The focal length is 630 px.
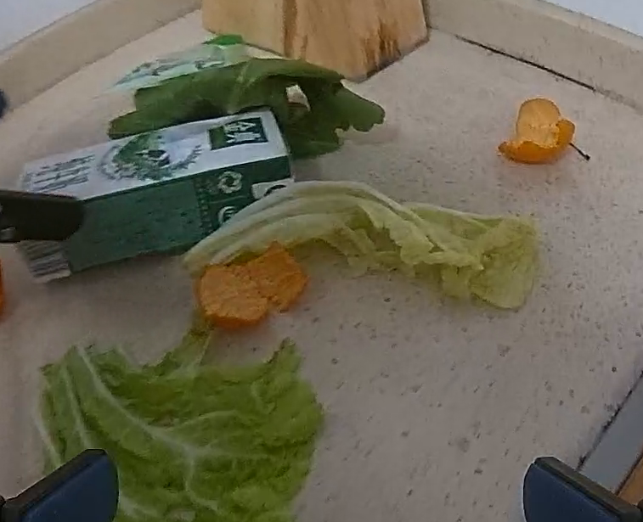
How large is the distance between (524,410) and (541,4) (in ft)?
0.876

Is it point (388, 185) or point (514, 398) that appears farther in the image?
point (388, 185)

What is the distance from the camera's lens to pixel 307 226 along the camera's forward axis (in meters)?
0.261

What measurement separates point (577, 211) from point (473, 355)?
9.9cm

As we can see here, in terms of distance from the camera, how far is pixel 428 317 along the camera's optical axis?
9.73 inches

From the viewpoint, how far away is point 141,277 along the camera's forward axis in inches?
11.00

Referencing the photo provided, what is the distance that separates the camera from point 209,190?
270 millimetres

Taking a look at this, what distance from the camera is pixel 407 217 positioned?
10.20 inches

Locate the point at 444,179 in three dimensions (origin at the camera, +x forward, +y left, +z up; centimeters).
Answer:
(30.6, -6.0, 4.0)

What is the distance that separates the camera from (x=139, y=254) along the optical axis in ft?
0.946

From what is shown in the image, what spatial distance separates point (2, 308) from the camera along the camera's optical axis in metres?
0.276

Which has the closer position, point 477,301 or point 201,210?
point 477,301

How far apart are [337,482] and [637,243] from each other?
172mm

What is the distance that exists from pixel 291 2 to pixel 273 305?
21.6 centimetres

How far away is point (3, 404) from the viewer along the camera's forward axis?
237 mm

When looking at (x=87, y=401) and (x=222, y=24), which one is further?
(x=222, y=24)

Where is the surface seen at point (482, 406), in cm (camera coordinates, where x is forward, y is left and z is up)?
(21.5, -5.7, -5.1)

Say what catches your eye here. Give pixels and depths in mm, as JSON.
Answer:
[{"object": "lettuce leaf", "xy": [188, 446], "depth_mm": 216}, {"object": "tabletop", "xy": [495, 388], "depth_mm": 220}]
